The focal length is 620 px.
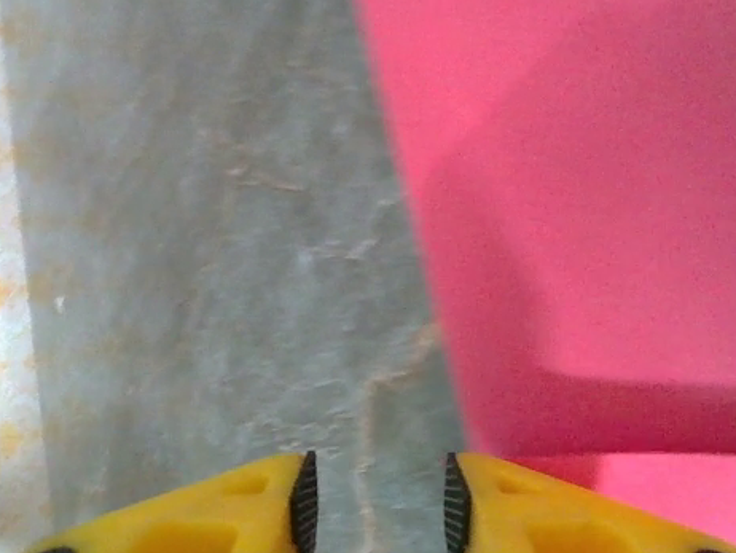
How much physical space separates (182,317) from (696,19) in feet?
0.715

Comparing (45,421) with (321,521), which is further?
(45,421)

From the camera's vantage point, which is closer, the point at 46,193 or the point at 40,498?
the point at 46,193

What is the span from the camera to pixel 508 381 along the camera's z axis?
0.120m

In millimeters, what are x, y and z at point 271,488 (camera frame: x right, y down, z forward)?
(-12, 27, 80)

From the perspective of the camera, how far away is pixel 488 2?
0.116m

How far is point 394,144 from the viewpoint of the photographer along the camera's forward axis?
0.142 meters

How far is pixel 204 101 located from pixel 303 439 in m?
0.124

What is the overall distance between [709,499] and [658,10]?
2.86 inches

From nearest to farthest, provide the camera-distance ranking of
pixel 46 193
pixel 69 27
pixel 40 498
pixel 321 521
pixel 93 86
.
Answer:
pixel 321 521
pixel 93 86
pixel 69 27
pixel 46 193
pixel 40 498

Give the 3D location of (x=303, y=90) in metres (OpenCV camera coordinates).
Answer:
(-0.018, -0.052, 0.171)

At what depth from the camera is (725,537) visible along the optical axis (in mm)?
89

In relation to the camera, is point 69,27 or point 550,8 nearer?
point 550,8

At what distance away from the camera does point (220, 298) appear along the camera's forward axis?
0.743ft

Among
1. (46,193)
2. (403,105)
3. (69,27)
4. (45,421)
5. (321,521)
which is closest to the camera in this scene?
(403,105)

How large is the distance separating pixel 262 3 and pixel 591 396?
0.487ft

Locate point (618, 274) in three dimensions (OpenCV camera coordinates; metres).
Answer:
(0.041, 0.000, 0.100)

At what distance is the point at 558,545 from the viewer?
0.241 feet

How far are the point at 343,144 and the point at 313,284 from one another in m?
0.041

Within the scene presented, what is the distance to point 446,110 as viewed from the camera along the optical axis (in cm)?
12.8

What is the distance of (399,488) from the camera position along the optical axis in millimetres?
152

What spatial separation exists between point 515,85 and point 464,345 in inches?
2.07

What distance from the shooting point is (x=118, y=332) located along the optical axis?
1.106ft
